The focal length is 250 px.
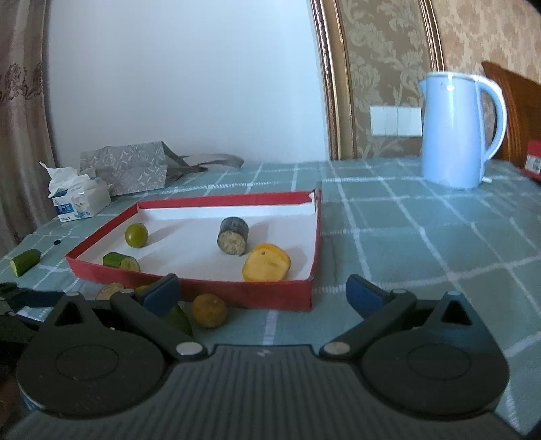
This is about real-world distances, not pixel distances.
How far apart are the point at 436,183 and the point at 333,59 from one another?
1.448 feet

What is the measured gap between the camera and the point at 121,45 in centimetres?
71.5

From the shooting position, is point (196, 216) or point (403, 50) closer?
point (196, 216)

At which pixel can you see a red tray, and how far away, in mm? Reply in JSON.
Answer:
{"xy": [237, 293], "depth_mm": 204}

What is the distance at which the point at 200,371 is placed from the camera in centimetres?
4.8

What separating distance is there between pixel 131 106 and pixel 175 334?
1.006 meters

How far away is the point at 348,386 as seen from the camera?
0.042 metres

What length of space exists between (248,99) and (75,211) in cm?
61.6

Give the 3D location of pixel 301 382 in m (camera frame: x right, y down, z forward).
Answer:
(0.008, 0.036, 0.045)

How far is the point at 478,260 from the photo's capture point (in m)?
0.207

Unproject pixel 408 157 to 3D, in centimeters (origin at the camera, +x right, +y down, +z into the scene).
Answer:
(44.9, -17.8, 67.3)

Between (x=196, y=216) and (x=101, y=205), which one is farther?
(x=101, y=205)

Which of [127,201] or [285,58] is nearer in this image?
[127,201]

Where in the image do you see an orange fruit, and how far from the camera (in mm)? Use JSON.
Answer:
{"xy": [209, 310], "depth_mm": 188}

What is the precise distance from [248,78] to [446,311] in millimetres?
835

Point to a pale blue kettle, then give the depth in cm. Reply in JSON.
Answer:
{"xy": [456, 132], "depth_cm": 36.8}

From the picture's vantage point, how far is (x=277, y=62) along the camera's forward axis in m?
0.708

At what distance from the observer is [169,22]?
671mm

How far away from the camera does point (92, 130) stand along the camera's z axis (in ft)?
2.864

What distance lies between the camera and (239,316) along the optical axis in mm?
205
